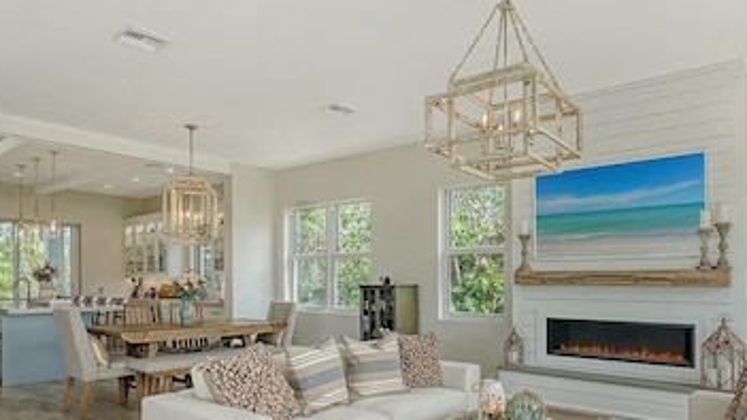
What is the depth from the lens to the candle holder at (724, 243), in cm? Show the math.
Edge pixels: (723, 222), (723, 269)
True size parallel to the image plane ≈ 36.1 cm
Apparent size = 269 - 222 = 47 px
Focal length ≈ 540 px
Distance = focal length × true size / apparent size = 540 × 36.1 / 47 = 414.8 cm
